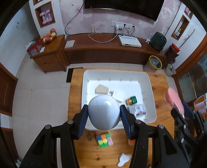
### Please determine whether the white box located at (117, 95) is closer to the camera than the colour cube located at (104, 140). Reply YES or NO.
NO

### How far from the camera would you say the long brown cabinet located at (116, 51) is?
1029mm

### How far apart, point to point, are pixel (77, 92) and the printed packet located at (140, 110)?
308mm

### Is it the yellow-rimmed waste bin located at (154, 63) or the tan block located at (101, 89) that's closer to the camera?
the tan block

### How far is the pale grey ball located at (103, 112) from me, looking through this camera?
100mm

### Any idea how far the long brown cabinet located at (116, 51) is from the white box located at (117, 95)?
858mm

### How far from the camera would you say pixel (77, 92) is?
377mm

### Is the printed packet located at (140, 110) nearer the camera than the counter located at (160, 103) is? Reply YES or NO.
YES

